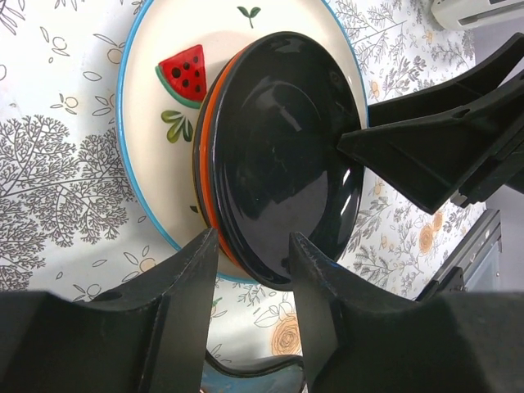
In the left-right direction, the watermelon slice at pixel [181, 73] is displaced from the claw by 0.040 metres to the left.
I need to move sideways to line up with the dark plate at pixel [284, 108], and the move is 0.018 metres to the right.
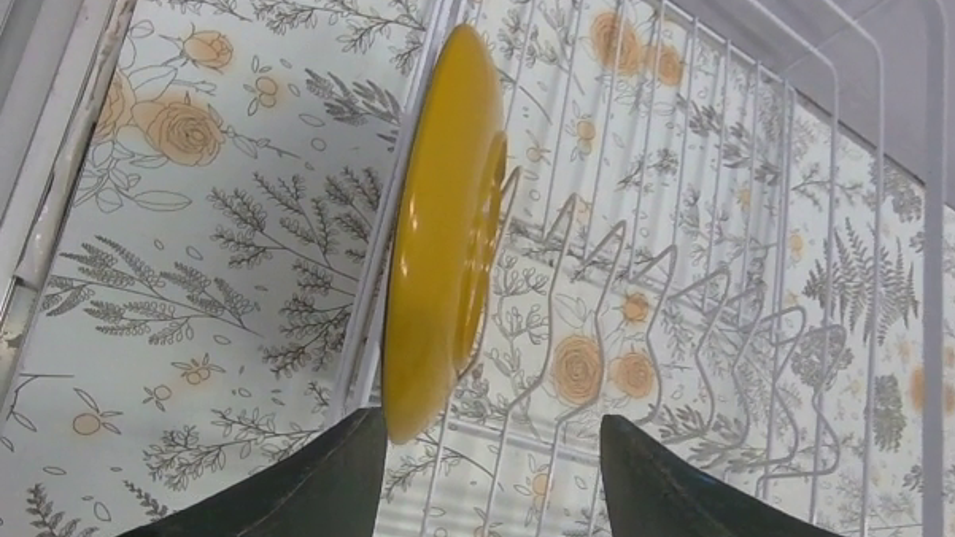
In the left-right direction, the yellow brown-patterned round plate at pixel [450, 208] is displaced from the claw by 0.011 metres to the left.
